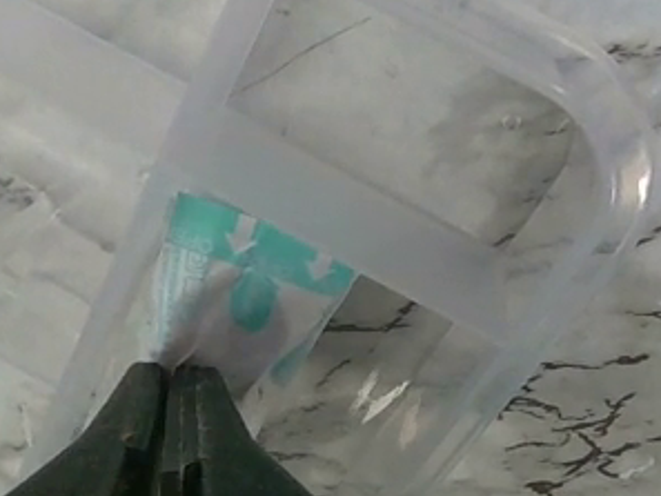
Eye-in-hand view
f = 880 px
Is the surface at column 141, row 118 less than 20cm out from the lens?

yes

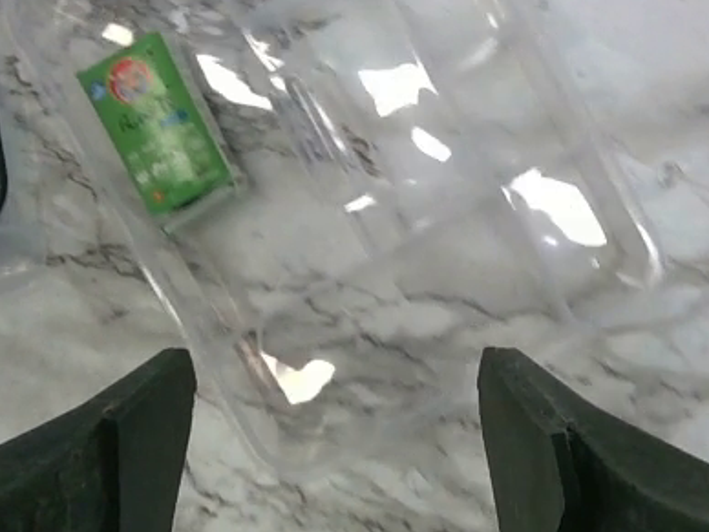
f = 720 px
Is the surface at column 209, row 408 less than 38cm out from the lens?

yes

